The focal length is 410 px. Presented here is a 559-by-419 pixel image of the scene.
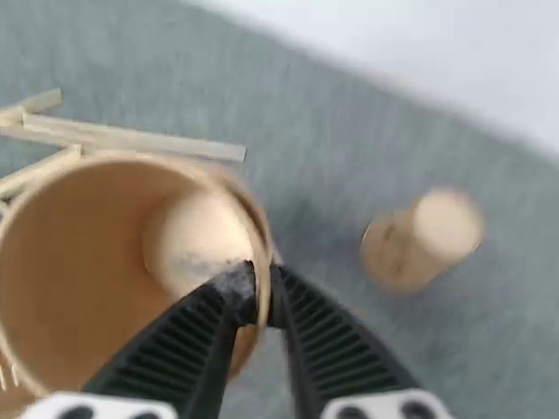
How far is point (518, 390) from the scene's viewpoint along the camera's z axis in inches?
13.26

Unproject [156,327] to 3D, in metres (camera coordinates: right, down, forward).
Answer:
(-0.030, 0.028, 0.099)

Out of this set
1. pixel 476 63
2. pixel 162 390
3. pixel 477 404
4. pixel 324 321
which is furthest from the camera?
pixel 476 63

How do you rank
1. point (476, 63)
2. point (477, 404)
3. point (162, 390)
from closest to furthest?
point (162, 390) < point (477, 404) < point (476, 63)

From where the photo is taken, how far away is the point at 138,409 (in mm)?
76

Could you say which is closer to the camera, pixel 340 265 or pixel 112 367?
pixel 112 367

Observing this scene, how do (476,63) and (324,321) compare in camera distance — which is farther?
(476,63)

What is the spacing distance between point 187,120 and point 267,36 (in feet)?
0.456

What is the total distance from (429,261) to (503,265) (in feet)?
0.434

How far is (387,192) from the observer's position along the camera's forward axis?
388mm

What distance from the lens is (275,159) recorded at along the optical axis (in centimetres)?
38.5

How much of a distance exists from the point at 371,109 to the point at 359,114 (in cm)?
1.5

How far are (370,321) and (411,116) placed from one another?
0.221m

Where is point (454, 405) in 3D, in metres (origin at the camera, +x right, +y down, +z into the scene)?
(0.141, 0.158, 0.326)

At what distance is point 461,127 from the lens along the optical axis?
1.413 feet

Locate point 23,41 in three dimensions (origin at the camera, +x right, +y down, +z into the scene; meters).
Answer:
(-0.245, -0.161, 0.395)

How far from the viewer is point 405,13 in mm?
378

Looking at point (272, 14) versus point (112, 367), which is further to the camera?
point (272, 14)

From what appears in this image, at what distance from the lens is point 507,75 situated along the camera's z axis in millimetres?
394

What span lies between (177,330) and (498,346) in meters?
0.339

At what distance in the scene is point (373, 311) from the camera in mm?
344

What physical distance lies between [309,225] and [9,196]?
254 millimetres

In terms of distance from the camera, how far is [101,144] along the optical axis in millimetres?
371
